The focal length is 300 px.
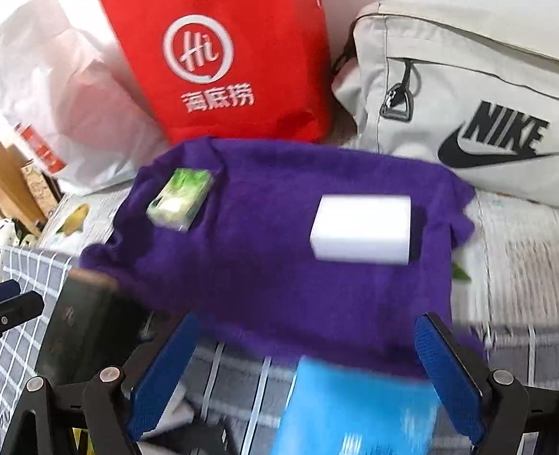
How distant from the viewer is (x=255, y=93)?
0.298m

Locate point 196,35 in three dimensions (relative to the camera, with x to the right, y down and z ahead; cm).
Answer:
(-9.0, -19.8, 25.1)

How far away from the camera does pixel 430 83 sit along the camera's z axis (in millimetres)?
225

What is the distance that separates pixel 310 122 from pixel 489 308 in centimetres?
26.5

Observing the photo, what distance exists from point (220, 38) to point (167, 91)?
11.0 cm

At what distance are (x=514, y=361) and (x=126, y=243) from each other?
1.252ft

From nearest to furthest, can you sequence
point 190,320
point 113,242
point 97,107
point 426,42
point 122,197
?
point 190,320, point 426,42, point 113,242, point 97,107, point 122,197

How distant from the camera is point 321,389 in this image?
0.478 ft

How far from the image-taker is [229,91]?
30.3 centimetres

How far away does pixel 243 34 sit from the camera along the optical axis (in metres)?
0.243

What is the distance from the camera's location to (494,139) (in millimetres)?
214

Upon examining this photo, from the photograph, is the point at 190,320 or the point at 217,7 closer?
the point at 190,320

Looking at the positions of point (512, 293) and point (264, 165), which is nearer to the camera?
point (512, 293)

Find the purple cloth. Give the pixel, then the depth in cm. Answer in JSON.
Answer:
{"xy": [300, 253], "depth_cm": 26.6}

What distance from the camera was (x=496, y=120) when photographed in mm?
205

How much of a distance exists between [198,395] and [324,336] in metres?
0.117

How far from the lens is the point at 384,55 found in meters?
0.244

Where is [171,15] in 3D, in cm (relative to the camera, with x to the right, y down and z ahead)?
(-11.8, -21.9, 23.4)
